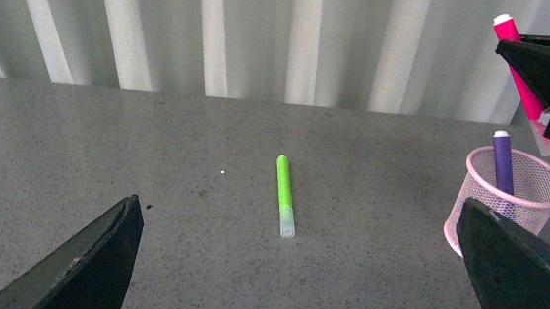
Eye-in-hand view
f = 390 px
* **end effector approach offset of the pink pen at (527, 95):** 21.3 centimetres
* **the cup at (538, 186) side relative to gripper (left/right):** right
* **end effector approach offset of the purple pen at (503, 161):** 25.2 centimetres
* **the purple pen at (503, 161) lateral side relative to the gripper:** right
* **forward gap from the fingertips along the gripper's axis to the cup at (538, 186):** 23.9 centimetres
